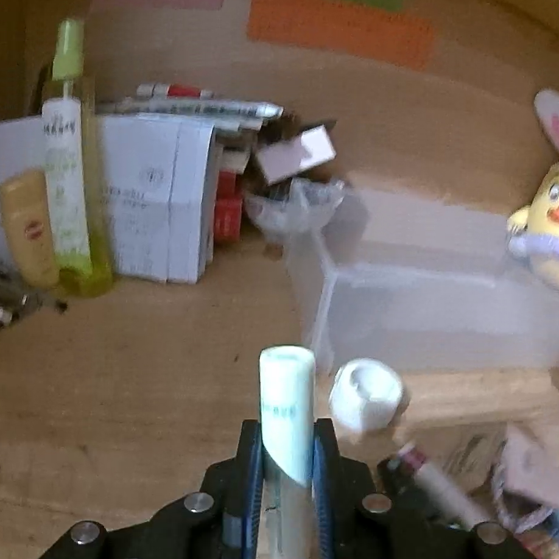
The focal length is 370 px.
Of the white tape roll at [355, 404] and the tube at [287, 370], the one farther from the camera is the white tape roll.
